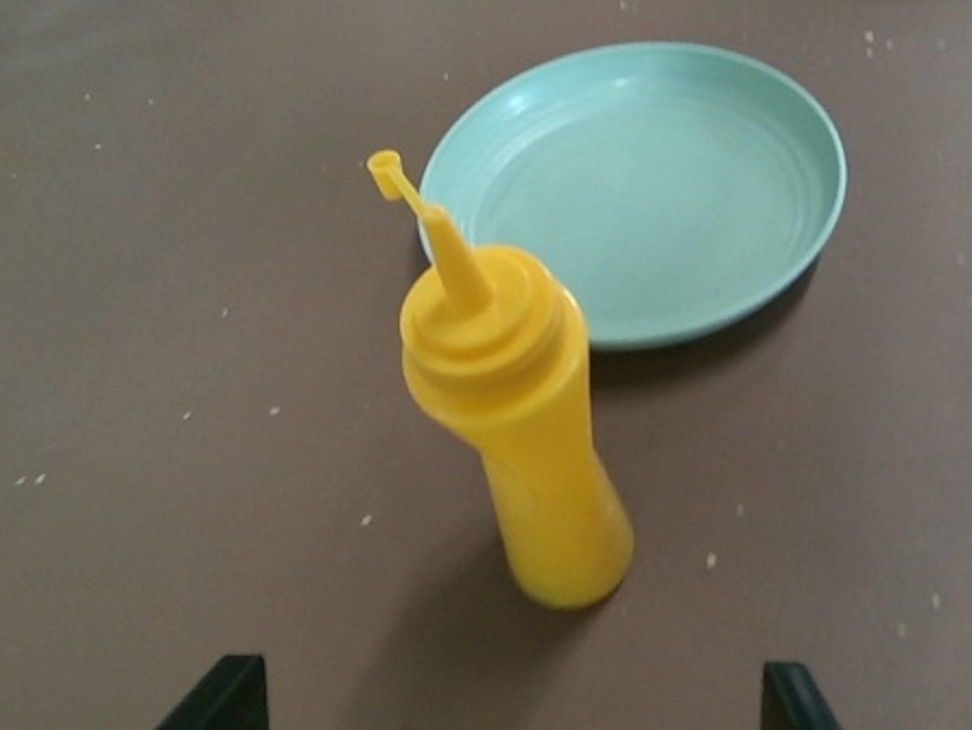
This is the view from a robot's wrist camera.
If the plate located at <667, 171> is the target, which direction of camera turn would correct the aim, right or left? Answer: right
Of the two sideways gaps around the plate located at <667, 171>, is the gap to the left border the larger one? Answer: yes
